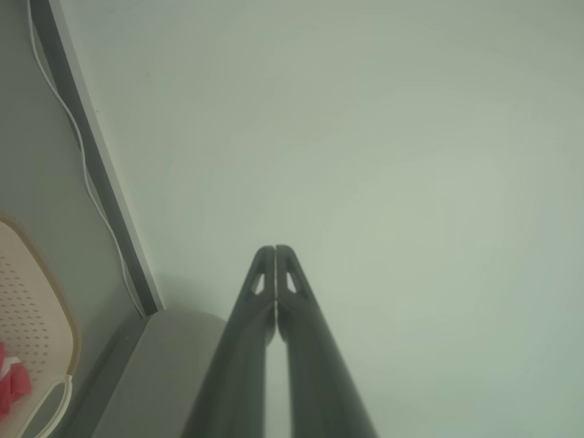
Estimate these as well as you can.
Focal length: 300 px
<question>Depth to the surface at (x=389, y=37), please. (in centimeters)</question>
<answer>That's 58.6 centimeters.</answer>
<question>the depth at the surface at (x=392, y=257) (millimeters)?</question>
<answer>About 820 millimeters.</answer>
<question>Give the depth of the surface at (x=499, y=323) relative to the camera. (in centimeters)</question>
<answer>It's about 91.4 centimeters away.</answer>
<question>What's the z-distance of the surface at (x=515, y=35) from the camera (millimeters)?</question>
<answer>I'd estimate 581 millimeters.</answer>
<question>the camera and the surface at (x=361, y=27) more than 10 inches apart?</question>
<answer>yes</answer>
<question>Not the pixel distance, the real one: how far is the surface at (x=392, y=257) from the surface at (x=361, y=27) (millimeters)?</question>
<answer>approx 552 millimeters</answer>
